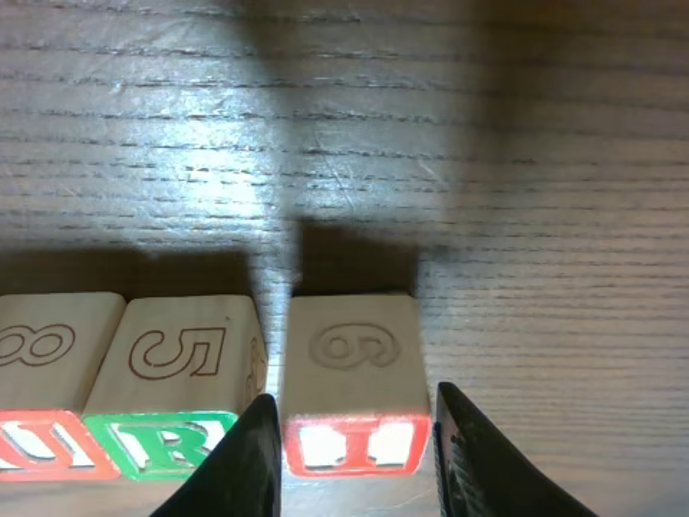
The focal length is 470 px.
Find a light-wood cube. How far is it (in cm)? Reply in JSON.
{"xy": [356, 418], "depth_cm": 8.5}
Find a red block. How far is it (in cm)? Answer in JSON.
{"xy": [22, 445], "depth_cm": 9.4}
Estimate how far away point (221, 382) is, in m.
0.092
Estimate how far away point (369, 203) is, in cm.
9.3
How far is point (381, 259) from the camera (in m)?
0.103
